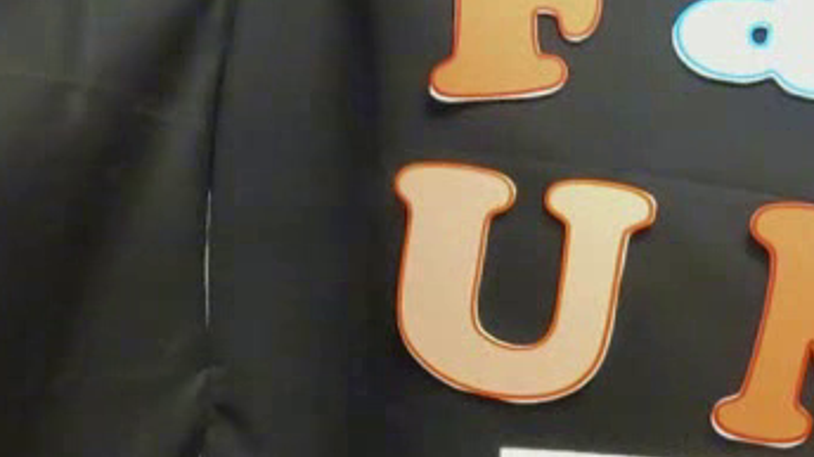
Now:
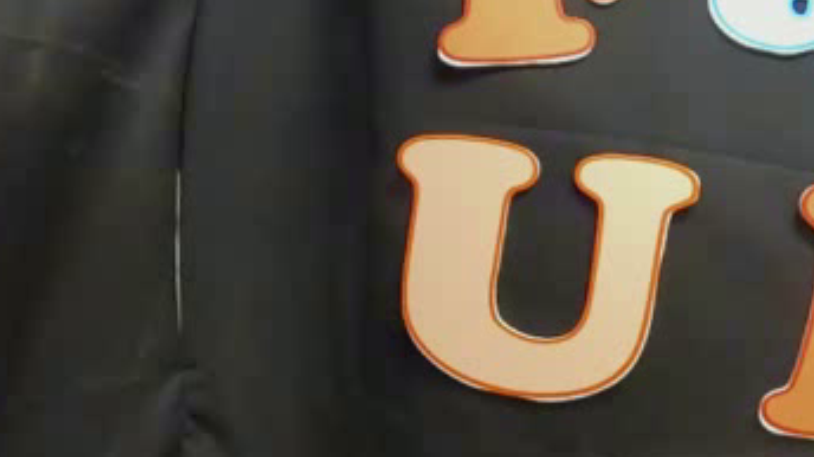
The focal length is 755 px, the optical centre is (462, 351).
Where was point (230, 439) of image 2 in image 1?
[249, 429]
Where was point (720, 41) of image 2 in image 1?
[682, 72]
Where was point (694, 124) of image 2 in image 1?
[656, 150]
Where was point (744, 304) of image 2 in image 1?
[699, 317]
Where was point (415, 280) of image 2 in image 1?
[407, 292]
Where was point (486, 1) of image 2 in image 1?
[471, 40]
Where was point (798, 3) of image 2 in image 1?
[758, 33]
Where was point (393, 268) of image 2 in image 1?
[390, 281]
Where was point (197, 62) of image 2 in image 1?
[225, 96]
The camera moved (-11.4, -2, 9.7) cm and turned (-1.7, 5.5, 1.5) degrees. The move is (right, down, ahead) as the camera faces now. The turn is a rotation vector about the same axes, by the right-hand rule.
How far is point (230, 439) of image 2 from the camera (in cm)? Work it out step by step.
Same point in image 1: (249, 429)
Lens distortion: too large to triangulate
Depth by eye ≈ 96.3 cm
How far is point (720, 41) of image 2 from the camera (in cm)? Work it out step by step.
Same point in image 1: (682, 72)
Lens distortion: too large to triangulate
Depth by eye ≈ 76.5 cm
